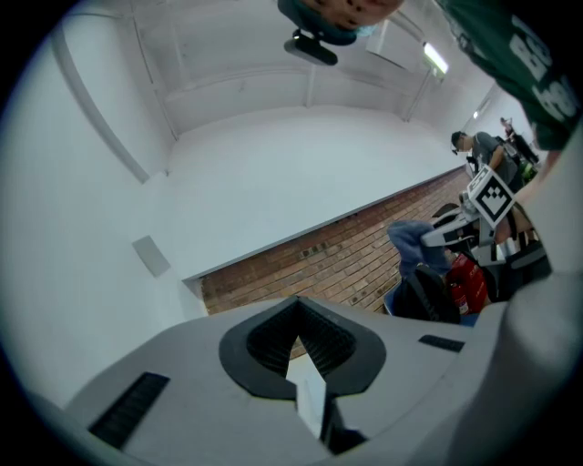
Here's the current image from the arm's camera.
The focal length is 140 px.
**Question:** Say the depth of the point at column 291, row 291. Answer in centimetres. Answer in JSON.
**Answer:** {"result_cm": 82}

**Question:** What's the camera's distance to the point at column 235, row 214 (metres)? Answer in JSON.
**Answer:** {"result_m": 0.84}

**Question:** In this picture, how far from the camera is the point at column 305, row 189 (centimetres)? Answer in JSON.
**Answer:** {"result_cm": 95}

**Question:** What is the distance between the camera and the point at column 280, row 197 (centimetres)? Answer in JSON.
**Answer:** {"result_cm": 91}

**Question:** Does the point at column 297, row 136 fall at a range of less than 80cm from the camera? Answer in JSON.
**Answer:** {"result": false}

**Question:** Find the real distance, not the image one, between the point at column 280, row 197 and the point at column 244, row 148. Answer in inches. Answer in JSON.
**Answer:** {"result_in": 26}

